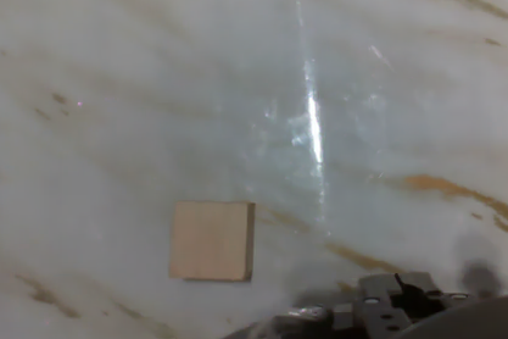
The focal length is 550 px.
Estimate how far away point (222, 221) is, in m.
0.39
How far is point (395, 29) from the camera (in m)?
0.41
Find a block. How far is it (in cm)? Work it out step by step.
Position in the image: (212, 234)
Endpoints: (171, 239), (253, 242)
Size in pixels = √((253 - 171)² + (242 - 239)²) = 82 px
Actual size ≈ 5.9 cm
Depth = focal length × actual size / size in pixels = 550 × 5.9 / 82 = 39.6 cm
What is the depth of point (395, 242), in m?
0.40
